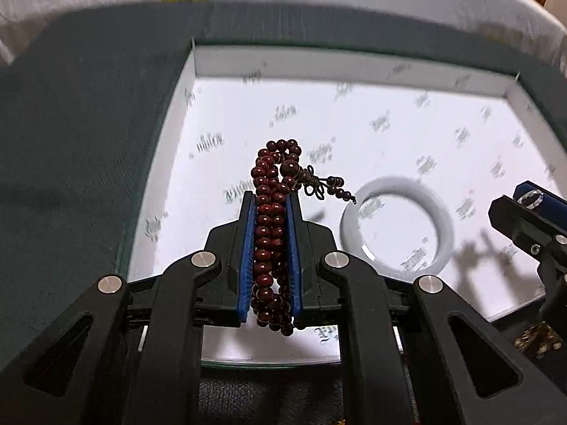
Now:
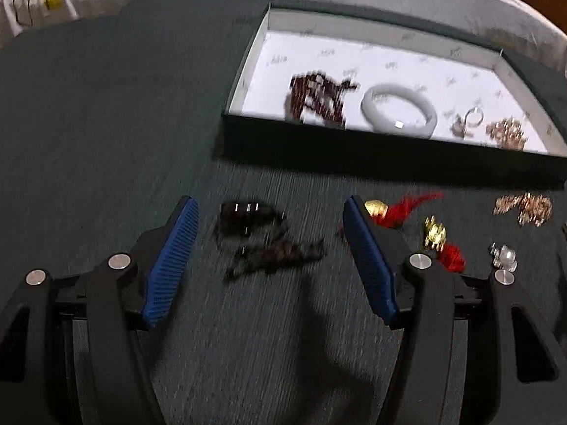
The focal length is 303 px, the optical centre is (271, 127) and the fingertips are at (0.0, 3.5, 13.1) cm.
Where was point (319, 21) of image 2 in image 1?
[271, 58]
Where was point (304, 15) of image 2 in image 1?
[248, 52]
